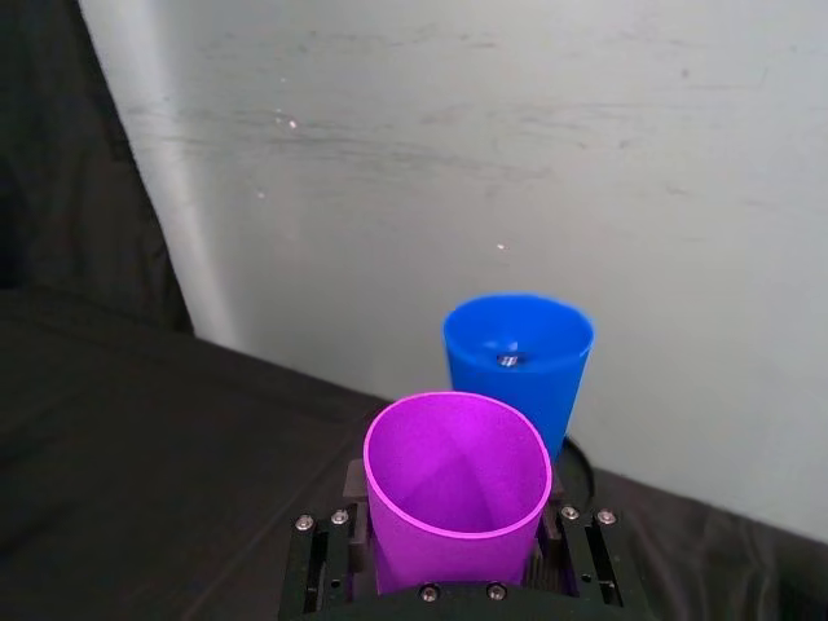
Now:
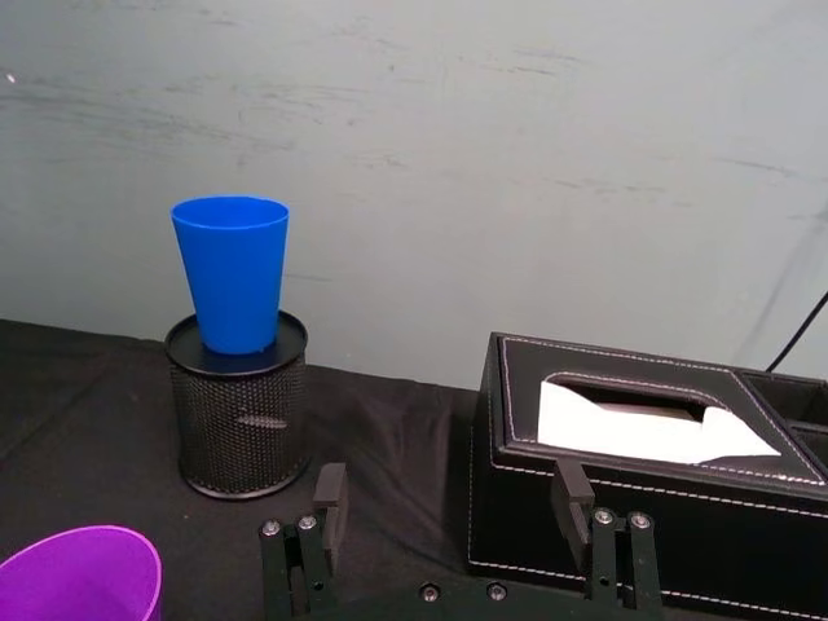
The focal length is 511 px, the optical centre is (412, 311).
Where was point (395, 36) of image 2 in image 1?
[697, 32]
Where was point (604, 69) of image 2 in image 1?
out of view
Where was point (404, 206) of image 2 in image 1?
[687, 244]
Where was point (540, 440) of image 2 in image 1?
out of view
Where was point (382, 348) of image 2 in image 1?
[639, 406]
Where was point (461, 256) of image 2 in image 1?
[764, 309]
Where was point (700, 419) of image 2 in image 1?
out of view
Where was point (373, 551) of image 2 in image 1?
out of view
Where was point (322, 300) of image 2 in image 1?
hidden
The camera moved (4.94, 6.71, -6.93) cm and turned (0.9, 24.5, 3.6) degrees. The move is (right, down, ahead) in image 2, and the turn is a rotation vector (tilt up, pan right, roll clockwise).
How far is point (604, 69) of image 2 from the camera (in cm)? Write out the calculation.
Match in image 1: out of view, so can't triangulate
Estimated depth ≈ 58.5 cm
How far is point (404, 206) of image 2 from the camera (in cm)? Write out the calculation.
Match in image 1: (687, 244)
Lens distortion: small
With the camera's turn undone = (687, 244) rotated by (-0.9, -24.5, -3.6) degrees = (442, 251)
Disparity in y = 251 - 206 = 45 px
Pixels from centre = 251 - 311 = -60 px
Depth = (focal length * move down - pixels from centre * move ahead) / disparity = (511 * 6.71 - (-60) * (-6.93)) / 45 = (3428.81 - 415.8) / 45 = 3013.01 / 45 = 67.0 cm
